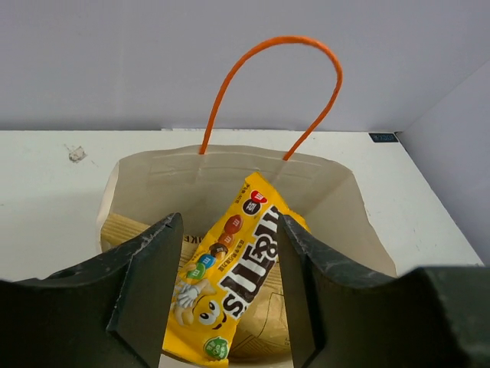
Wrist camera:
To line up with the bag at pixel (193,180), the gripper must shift left.
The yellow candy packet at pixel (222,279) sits 2.2 in from the gripper's fingertips.
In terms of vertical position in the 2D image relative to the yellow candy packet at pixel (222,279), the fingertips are further up.
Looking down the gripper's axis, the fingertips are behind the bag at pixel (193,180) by 3.4 in.
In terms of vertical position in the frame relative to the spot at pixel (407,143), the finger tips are further down.
